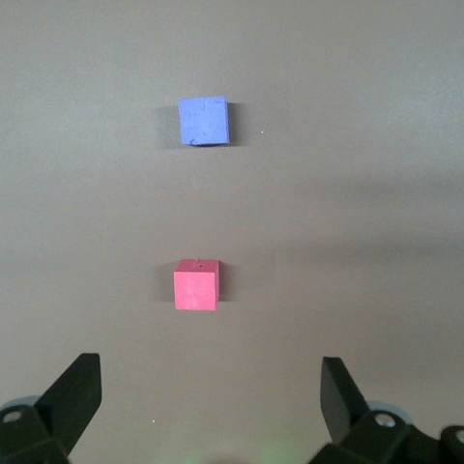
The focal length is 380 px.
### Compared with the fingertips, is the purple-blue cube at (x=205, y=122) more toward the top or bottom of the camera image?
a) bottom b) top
b)

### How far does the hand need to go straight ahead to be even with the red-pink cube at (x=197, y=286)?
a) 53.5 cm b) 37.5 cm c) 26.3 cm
b)

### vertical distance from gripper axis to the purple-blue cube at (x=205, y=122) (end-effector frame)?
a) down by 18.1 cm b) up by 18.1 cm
b)

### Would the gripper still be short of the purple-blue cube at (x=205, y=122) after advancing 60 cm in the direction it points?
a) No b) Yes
a)

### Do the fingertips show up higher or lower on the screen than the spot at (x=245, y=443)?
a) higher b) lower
a)

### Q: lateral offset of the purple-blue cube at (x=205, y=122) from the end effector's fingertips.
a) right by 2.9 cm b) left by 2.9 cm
b)

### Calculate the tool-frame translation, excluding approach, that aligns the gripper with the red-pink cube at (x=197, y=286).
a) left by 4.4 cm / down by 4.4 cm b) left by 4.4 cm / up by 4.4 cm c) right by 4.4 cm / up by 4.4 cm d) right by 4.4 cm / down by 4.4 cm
a)

